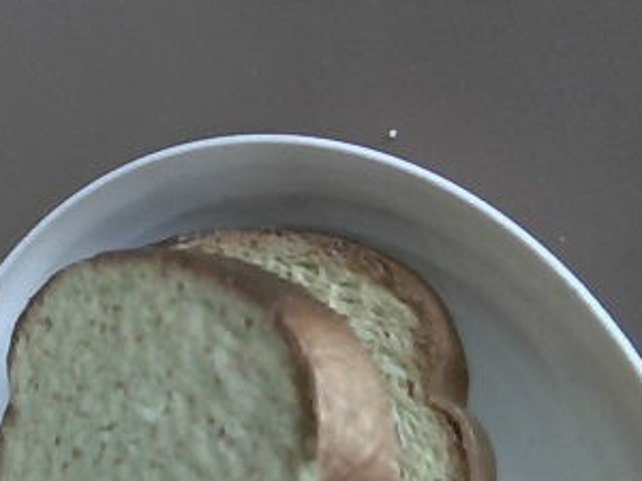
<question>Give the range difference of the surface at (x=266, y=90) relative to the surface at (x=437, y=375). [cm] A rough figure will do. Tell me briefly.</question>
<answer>It's 4 cm farther away.</answer>
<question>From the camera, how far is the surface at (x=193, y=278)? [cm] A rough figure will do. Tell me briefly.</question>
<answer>It's about 17 cm away.</answer>
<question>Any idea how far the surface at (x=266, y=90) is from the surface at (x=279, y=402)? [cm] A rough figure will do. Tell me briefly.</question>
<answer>It's about 11 cm.</answer>
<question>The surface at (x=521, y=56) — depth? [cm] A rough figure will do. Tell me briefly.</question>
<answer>22 cm.</answer>
